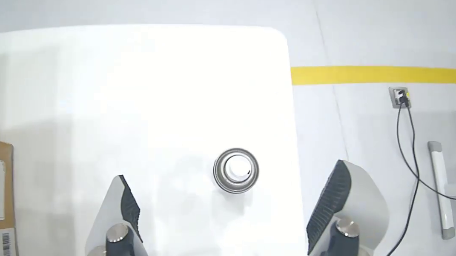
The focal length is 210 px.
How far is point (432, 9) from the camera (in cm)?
125.9
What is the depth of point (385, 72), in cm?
106.7
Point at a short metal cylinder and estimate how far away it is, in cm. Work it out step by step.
Location: (236, 178)
Opposite edges: (213, 170), (258, 170)
Size in pixels = 258 - 213 = 45 px
True size ~ 4.2 cm
Depth = focal length * true size / size in pixels = 210 * 4.2 / 45 = 19.6 cm
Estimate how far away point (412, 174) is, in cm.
96.3
